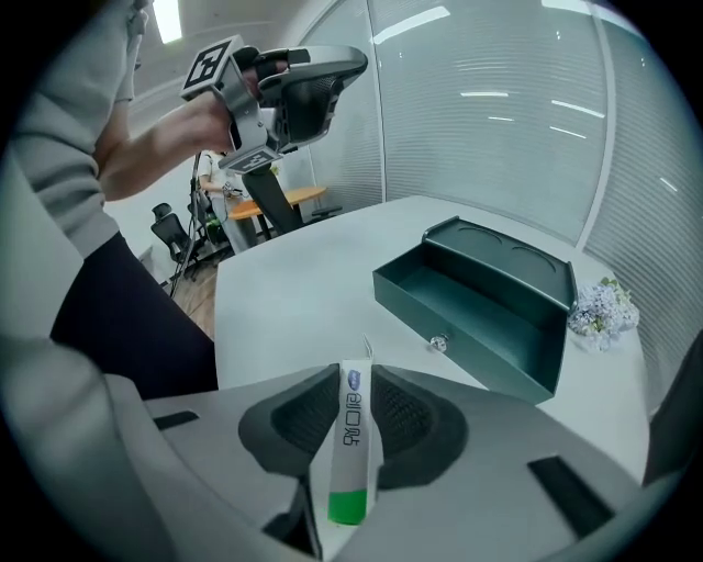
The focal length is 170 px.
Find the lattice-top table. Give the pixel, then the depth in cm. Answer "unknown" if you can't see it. unknown
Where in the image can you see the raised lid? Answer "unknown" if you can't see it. <505, 247>
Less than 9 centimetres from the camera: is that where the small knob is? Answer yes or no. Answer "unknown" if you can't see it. no
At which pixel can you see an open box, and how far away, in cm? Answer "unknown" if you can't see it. <472, 340>, 13.7 centimetres
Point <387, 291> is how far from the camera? ~22.9 centimetres
